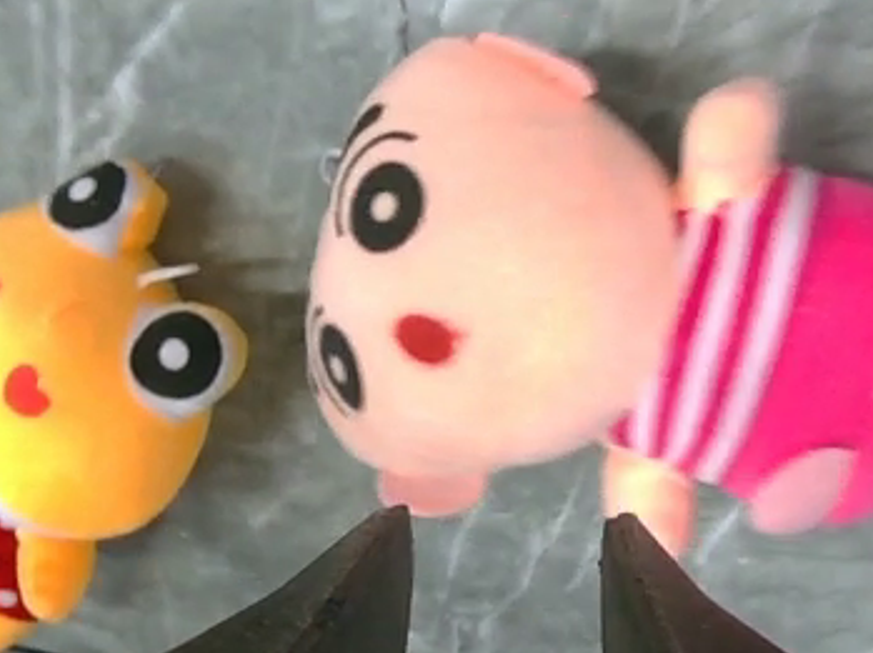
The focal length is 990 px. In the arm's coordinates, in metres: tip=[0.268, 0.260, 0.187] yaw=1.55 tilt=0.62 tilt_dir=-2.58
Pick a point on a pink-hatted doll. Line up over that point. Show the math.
Pink-hatted doll: pixel (544, 293)
Going straight down, the gripper lands at: (676, 348)
Error right in the picture ≈ -0.027 m
Error up in the picture ≈ 0.014 m
Picture right, in the arm's axes = (cos(yaw), sin(yaw)) = (cos(1.55), sin(1.55)) = (0.021, 1.000)
Picture up, in the arm's axes = (-sin(yaw), cos(yaw)) = (-1.000, 0.021)
Move = error right * picture right + error up * picture up = -0.027 * (0.021, 1.000) + 0.014 * (-1.000, 0.021) = (-0.015, -0.027) m
Goal = tip + move = (0.268, 0.260) + (-0.015, -0.027) = (0.253, 0.233) m
Distance to move = sqrt((-0.015)^2 + (-0.027)^2) = 0.031 m
Already lined up (within 0.02 m)? 0.031 >= 0.02, so no
